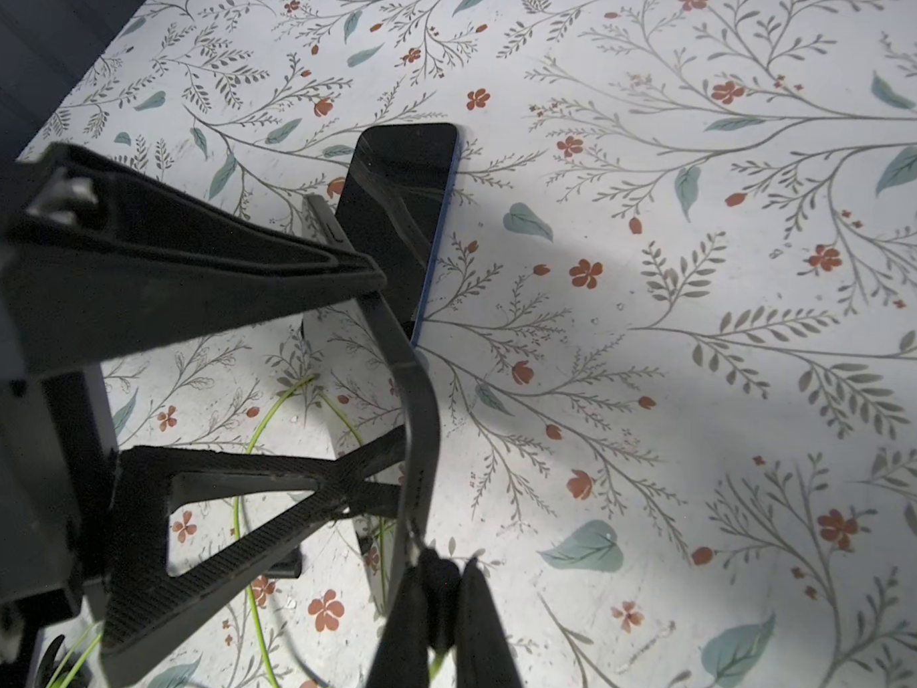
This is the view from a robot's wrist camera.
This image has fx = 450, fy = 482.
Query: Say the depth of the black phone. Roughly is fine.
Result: About 27 centimetres
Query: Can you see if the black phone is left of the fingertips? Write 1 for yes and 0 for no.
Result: 1
